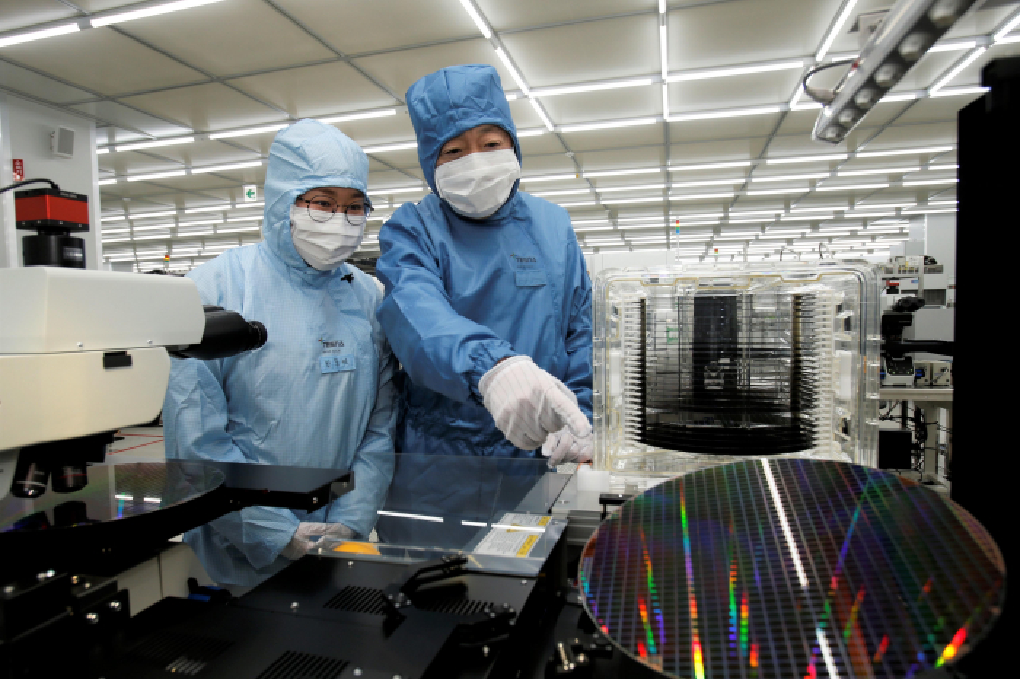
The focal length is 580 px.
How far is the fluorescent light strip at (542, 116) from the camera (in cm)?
514.5
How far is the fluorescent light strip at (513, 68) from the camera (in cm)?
421.9
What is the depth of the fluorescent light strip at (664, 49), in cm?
392.3
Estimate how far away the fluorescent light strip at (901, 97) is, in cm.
487.1
